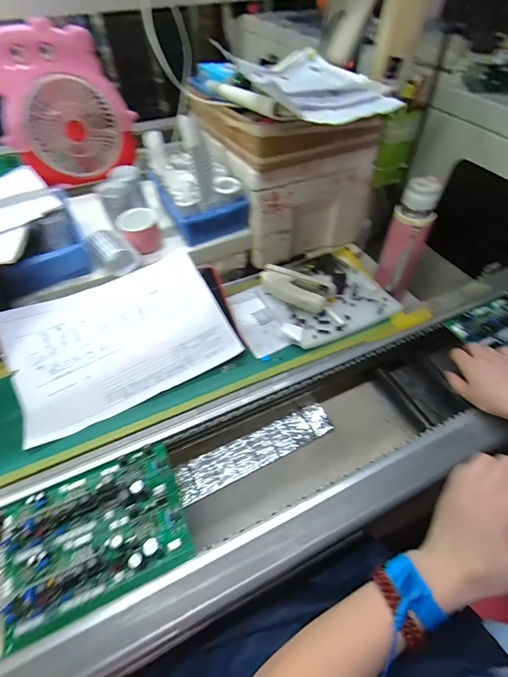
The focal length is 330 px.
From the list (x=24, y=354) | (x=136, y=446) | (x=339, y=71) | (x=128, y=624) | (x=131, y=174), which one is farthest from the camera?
(x=131, y=174)

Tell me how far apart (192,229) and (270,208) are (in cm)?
14.5

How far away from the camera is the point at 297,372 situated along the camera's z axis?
1.530ft

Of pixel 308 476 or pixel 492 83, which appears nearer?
pixel 308 476

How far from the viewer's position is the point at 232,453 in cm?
50.5

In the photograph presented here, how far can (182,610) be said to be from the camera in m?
0.31

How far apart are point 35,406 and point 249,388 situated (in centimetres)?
27.8

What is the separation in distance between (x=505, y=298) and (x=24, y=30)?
0.96 metres

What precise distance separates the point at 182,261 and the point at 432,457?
44.3cm

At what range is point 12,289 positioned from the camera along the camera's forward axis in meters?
0.50

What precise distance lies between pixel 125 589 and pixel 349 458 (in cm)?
34.1

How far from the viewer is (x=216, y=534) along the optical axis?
440 mm

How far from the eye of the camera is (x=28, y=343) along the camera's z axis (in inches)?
18.15

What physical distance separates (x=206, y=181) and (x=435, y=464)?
51.0 centimetres

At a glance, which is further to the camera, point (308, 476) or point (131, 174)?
point (131, 174)

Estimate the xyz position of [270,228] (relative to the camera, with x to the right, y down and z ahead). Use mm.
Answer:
(30, -204, 613)

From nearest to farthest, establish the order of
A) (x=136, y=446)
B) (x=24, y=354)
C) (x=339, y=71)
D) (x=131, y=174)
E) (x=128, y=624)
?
(x=128, y=624)
(x=136, y=446)
(x=24, y=354)
(x=339, y=71)
(x=131, y=174)

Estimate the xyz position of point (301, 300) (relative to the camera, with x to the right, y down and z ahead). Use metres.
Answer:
(0.072, -0.058, 0.508)

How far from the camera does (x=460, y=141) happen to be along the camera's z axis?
0.63 meters

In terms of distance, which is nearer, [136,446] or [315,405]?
[136,446]

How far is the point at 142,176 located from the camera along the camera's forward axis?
2.090 feet

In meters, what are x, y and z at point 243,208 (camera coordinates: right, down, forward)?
(-0.019, -0.230, 0.587)

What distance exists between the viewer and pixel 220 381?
464mm
